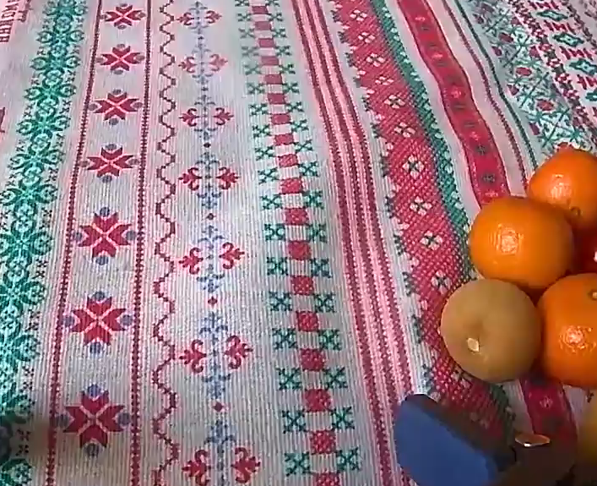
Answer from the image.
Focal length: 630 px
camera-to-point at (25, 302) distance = 6 inches.
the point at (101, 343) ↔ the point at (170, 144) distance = 3 inches.
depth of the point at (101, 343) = 6 inches.
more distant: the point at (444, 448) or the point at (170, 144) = The point at (170, 144).
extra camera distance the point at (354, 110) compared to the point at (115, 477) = 3 inches.
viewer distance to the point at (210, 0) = 10 inches.
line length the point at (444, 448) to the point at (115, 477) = 3 inches.
